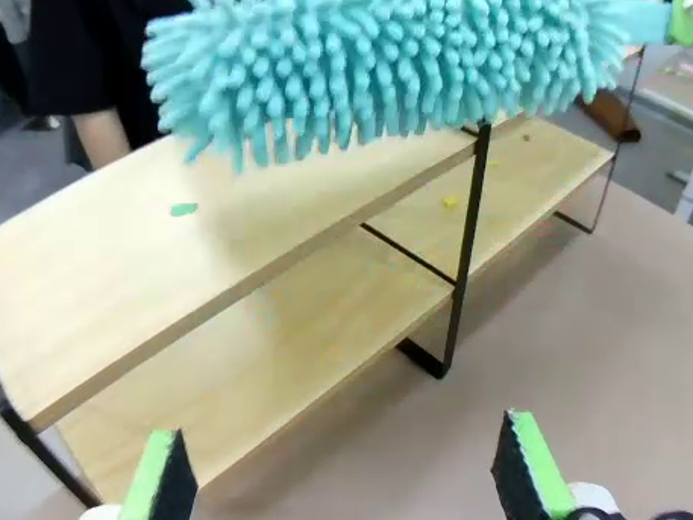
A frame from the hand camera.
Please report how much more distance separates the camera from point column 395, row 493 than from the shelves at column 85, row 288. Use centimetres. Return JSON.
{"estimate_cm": 23.7}
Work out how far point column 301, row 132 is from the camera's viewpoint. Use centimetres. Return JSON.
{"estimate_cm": 28.0}
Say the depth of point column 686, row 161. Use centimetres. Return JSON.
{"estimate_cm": 249.3}
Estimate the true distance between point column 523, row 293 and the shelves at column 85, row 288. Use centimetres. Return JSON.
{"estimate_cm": 62.4}
